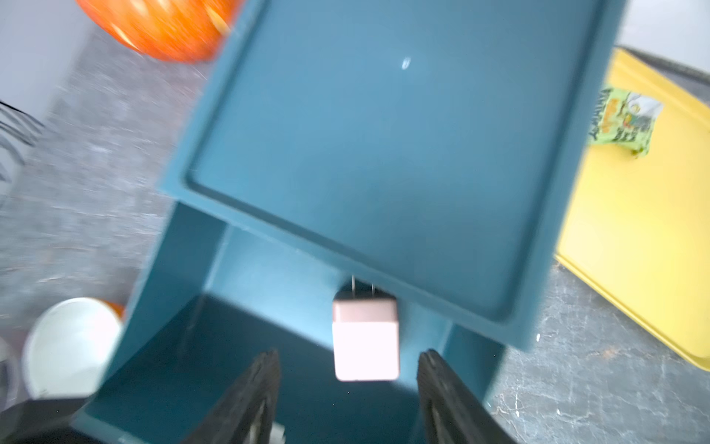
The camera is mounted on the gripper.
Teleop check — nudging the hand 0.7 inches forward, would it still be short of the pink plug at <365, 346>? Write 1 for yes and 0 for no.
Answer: 1
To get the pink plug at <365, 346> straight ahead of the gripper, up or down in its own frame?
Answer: down
